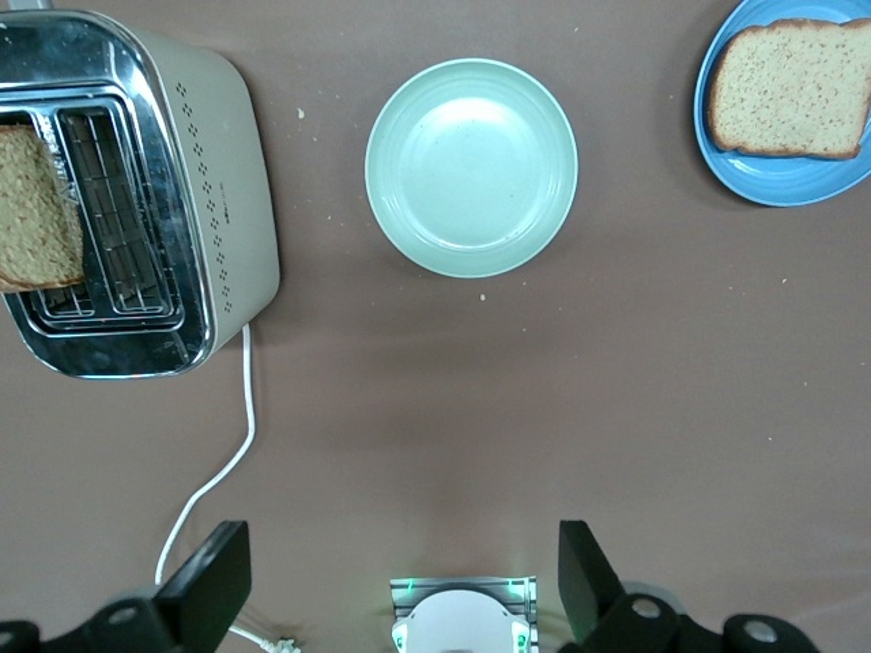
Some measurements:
Input: If the right side of the image is trimmed away right up to the gripper, is the toaster removed?
Output: No.
Input: From the camera's view, which side of the gripper is the toaster on, left or right?
Output: Left.
